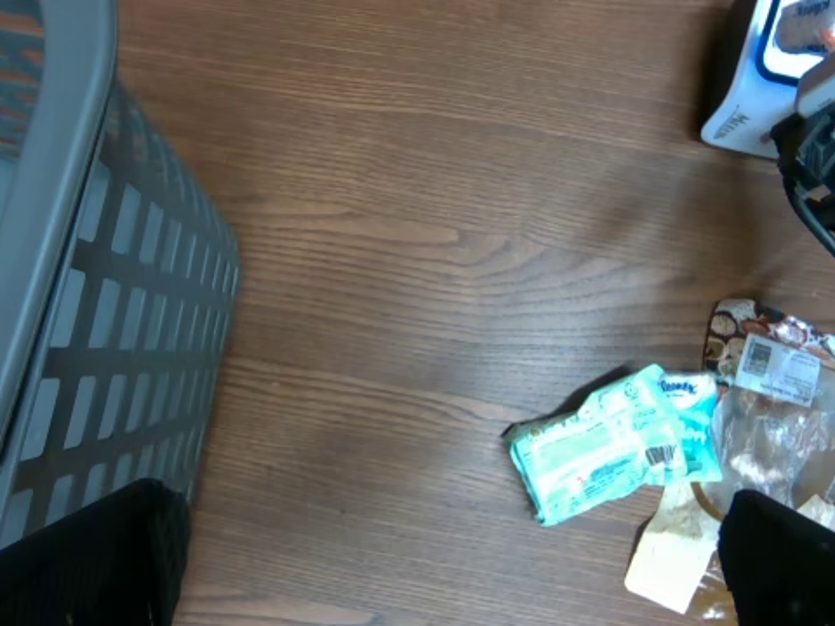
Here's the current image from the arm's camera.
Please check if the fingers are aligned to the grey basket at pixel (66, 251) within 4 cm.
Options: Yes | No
No

